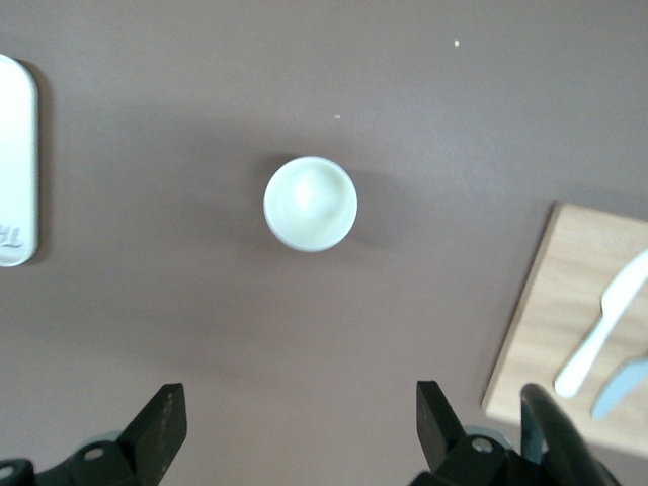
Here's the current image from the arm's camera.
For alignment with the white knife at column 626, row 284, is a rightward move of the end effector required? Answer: Yes
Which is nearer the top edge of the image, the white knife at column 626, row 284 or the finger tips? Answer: The white knife at column 626, row 284 is nearer the top of the image than the finger tips.
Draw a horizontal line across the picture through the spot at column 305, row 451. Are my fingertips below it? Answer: No.
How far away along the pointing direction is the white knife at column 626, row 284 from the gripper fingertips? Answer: Roughly 0.212 m ahead of the tips.
